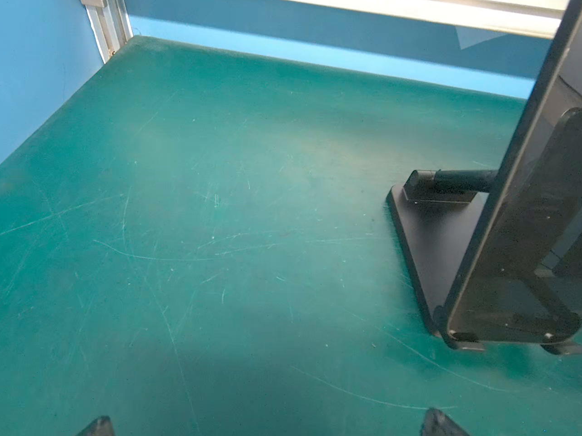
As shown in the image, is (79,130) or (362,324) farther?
(79,130)

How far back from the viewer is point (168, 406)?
0.135 meters

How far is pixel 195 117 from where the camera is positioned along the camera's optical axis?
287 millimetres

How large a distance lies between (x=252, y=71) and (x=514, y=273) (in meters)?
0.306

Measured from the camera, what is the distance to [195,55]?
1.197 feet

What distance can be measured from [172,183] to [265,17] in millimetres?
236

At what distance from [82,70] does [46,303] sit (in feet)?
0.935

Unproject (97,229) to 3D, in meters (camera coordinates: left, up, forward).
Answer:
(0.130, -0.007, 0.194)

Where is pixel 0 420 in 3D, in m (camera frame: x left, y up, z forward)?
(0.135, -0.087, 0.121)

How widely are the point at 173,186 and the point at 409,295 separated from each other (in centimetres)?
17.9

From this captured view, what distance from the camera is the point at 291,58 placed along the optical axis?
1.282 ft

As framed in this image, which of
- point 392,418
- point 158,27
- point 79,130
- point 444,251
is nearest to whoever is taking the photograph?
point 392,418

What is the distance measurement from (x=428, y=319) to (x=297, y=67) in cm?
29.4

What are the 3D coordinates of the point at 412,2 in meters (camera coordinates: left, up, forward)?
(-0.107, 0.179, 0.306)

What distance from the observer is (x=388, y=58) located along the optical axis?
0.378 meters

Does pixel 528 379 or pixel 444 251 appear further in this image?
pixel 444 251

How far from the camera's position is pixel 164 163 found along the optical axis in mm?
242

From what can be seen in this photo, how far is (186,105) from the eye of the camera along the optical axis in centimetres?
29.7

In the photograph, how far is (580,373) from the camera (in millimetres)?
176

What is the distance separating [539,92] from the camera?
11.8 centimetres

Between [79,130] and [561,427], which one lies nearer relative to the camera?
[561,427]

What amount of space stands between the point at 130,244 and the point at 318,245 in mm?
125

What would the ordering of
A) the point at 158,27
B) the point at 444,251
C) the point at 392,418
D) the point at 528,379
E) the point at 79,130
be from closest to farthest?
the point at 392,418 → the point at 528,379 → the point at 444,251 → the point at 79,130 → the point at 158,27
